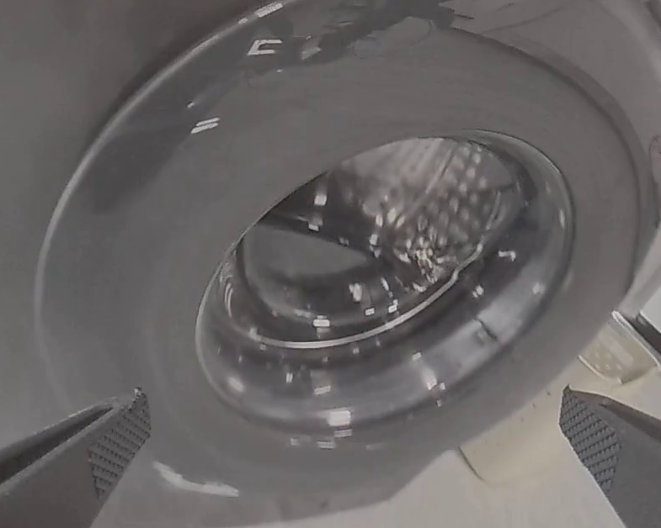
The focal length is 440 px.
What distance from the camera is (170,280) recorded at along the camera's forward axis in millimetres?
218

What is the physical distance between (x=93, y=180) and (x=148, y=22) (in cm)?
7.2

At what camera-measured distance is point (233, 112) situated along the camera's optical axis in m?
0.171

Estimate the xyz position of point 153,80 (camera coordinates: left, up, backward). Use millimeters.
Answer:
(68, 68, -149)

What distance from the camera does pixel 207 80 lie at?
0.156 m

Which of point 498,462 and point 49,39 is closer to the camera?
point 49,39

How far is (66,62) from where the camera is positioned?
159 millimetres

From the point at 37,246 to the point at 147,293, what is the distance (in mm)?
69

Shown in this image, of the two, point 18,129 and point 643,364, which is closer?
point 18,129

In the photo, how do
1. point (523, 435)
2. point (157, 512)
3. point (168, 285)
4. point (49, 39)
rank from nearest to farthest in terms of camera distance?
point (49, 39) < point (168, 285) < point (157, 512) < point (523, 435)

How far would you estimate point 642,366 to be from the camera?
2.899 feet

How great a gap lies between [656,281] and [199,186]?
269.6 cm

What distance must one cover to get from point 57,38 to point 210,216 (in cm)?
10.6

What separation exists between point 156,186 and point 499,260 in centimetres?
33.0

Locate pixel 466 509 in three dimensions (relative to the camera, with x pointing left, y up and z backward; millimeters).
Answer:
(-254, -485, -789)

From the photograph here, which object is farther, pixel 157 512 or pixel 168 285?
pixel 157 512

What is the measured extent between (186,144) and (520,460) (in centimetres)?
90.8

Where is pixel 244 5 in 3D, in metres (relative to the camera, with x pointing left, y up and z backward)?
(0.039, 0.112, -0.168)

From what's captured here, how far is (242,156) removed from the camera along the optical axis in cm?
18.8

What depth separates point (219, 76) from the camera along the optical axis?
6.17 inches

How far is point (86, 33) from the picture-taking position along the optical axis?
0.154m

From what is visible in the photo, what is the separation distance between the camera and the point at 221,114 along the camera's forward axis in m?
0.169

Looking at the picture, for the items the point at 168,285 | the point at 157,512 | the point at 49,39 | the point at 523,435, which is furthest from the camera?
the point at 523,435
